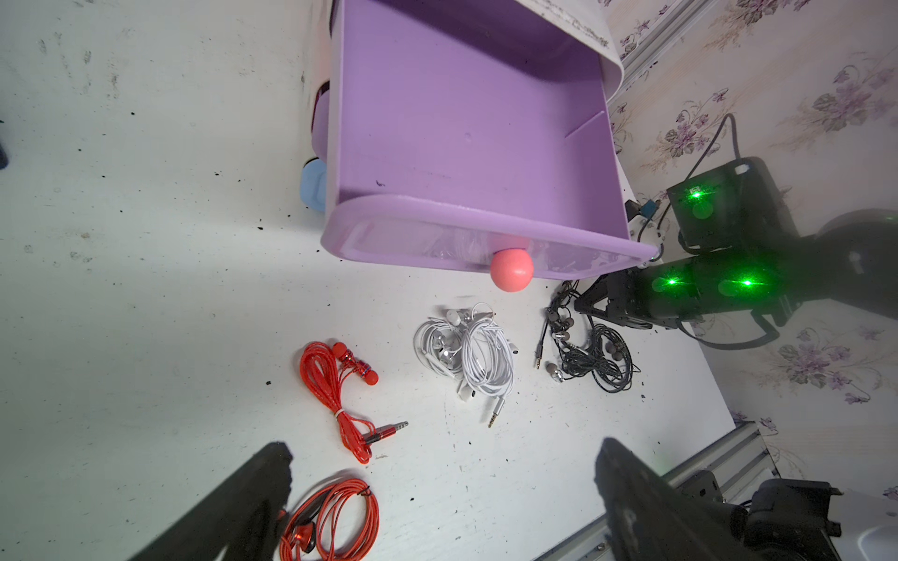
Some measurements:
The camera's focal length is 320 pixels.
Along the gripper's pointing direction, how far is the fingertip plane from the pink knob at (512, 263)? Report lengths in m.
0.089 meters
Please give the horizontal and the vertical move that line up the jaws with the pink knob at (512, 263). Report lengths in m.
Right: 0.037 meters, up: 0.018 meters
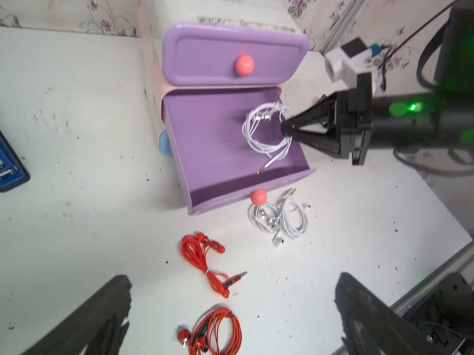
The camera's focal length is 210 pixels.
Along the gripper's pointing direction, how far is the fingertip plane from the purple drawer at (204, 50)? Report lengths in m.
0.204 meters
Please give the horizontal and the vertical move that line up the jaws with the red knob at (243, 66). Report lengths in m.
Right: 0.014 meters, up: 0.071 meters
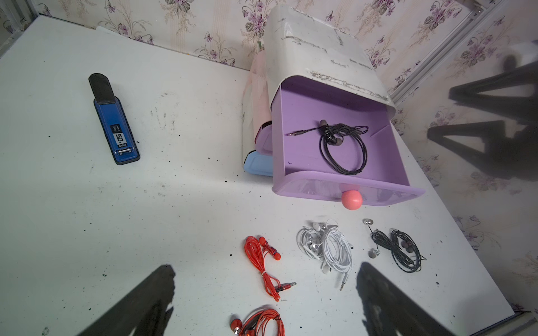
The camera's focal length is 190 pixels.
Along the gripper's pointing direction, how far is the fingertip plane from the pink knob at (352, 197)? Report lengths in m.
0.121 meters
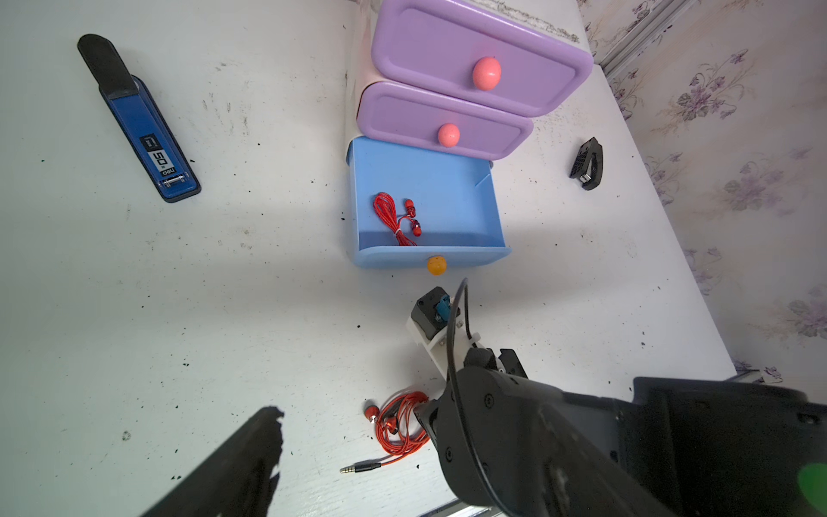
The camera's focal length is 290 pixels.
Along the gripper's pointing direction, how far is the fingertip plane from the pink knob at (486, 69)? Report lengths in m.
0.220 meters
